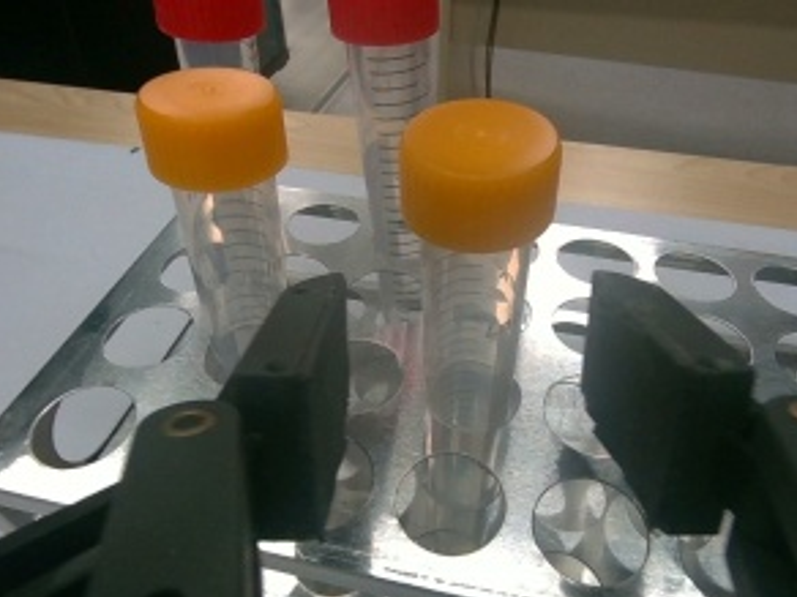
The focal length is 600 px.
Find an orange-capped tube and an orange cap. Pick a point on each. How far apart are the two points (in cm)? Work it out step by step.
Orange-capped tube: pixel (479, 143), depth ≈ 7.6 cm
Orange cap: pixel (211, 118), depth ≈ 8.2 cm
Gap in the image plane ≈ 3.7 cm
Depth gap = 8.2 - 7.6 = 0.6 cm
Total distance = √(gap in the image plane² + depth gap²) = √(3.7² + 0.6²) = 3.7 cm
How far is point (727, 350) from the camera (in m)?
0.072
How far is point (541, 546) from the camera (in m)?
0.094
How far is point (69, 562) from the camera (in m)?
0.064
